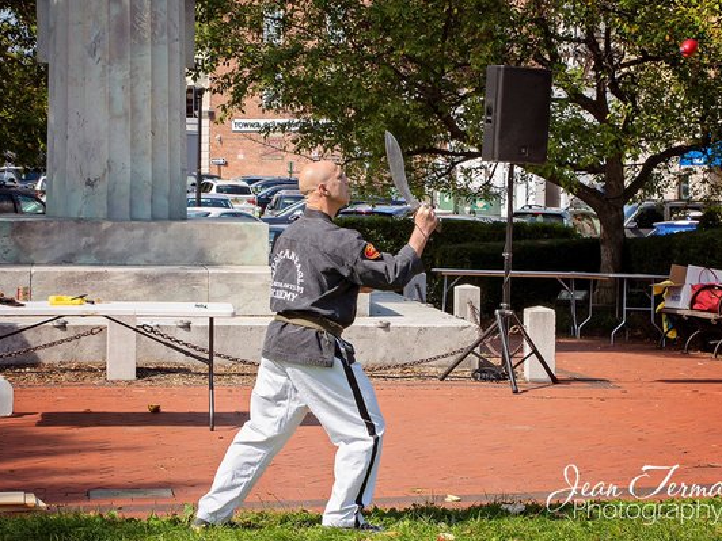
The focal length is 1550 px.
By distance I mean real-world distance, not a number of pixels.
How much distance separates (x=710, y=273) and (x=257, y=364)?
23.4ft

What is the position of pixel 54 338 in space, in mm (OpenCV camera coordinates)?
(-2740, 608, 13873)

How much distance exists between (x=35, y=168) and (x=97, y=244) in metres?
13.6

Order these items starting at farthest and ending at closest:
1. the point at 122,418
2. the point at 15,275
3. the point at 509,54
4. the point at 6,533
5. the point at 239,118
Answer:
the point at 239,118 > the point at 509,54 > the point at 15,275 > the point at 122,418 > the point at 6,533

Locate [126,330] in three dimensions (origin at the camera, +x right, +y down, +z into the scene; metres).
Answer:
(-2.00, 0.51, 13.23)

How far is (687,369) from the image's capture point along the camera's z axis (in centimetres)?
1670

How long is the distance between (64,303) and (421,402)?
3.31 metres

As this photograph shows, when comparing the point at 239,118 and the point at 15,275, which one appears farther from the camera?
the point at 239,118

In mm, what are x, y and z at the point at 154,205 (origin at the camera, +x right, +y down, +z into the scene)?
(-2056, -647, 15382)

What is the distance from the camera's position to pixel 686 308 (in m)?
19.0

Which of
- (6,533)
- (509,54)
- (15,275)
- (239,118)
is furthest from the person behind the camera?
(239,118)

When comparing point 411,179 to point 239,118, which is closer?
point 411,179

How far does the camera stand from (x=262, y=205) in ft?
180

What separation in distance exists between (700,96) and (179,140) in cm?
772

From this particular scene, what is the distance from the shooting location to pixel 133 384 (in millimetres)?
13138

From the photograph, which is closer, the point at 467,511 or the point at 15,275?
the point at 467,511

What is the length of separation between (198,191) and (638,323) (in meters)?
17.9

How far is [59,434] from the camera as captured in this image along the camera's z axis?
1048 centimetres

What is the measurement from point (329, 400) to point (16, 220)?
849 centimetres

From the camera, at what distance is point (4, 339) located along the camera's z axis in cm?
1371

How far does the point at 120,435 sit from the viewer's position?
1050 centimetres

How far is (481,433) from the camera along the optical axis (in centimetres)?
1108

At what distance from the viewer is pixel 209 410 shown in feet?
36.9
